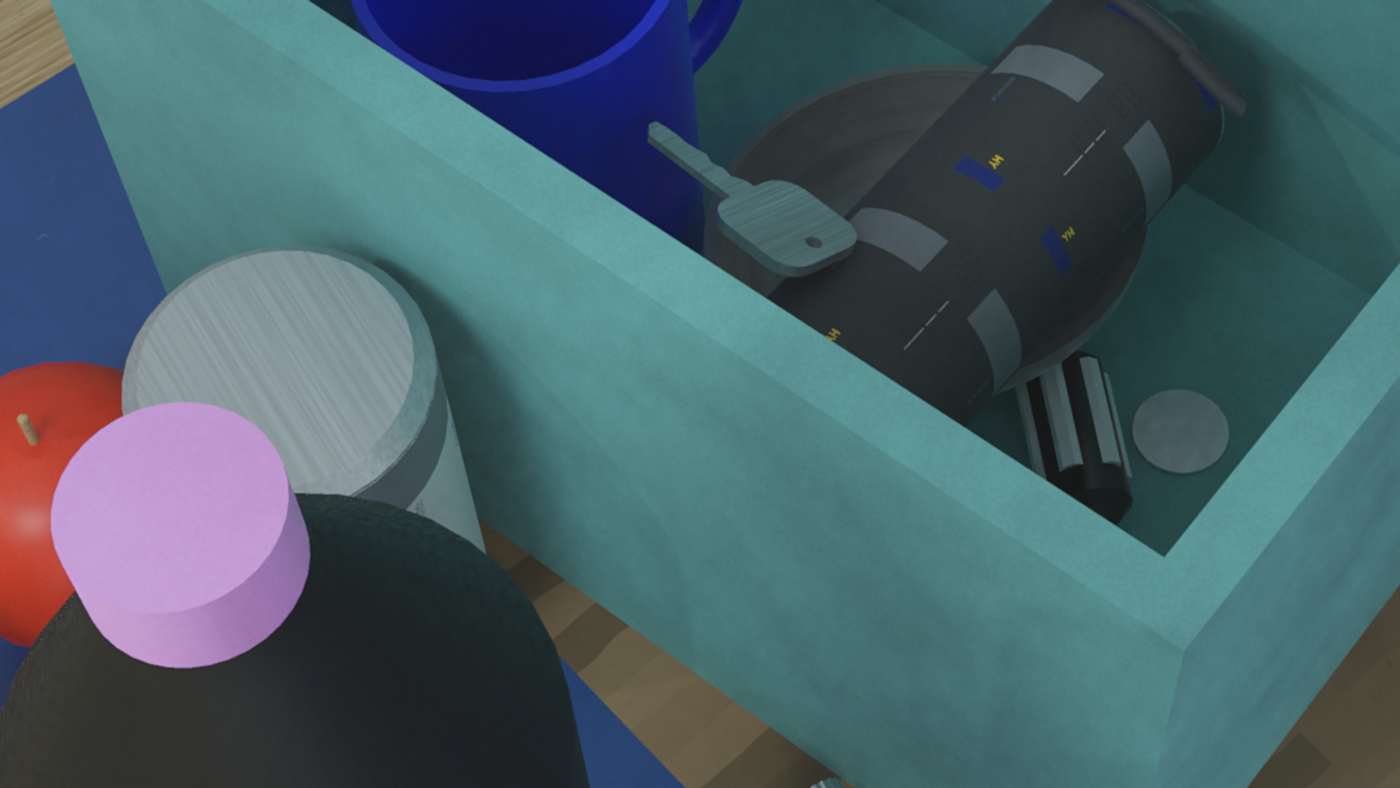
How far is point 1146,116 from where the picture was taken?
0.645 metres

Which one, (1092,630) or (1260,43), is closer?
(1092,630)

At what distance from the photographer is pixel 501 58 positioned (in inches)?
28.83

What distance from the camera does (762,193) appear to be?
626 mm

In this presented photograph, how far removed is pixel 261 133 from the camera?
0.606m

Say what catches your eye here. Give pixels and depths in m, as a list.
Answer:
- can [1012, 206]: 0.627 m
- coin [1180, 432]: 0.699 m

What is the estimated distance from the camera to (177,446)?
1.171ft

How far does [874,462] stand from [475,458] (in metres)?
0.174

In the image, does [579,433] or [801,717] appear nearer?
[579,433]

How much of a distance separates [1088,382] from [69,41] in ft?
0.837

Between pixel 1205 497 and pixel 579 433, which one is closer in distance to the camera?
pixel 579 433

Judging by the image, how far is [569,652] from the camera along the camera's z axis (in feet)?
2.239

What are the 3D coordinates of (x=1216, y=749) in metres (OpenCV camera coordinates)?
(0.107, 0.074, 0.584)

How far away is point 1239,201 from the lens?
2.387ft

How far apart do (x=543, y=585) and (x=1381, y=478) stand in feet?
0.718

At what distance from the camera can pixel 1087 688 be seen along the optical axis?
529 mm

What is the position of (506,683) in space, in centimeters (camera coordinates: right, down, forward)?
(-2.8, 4.2, 40.7)
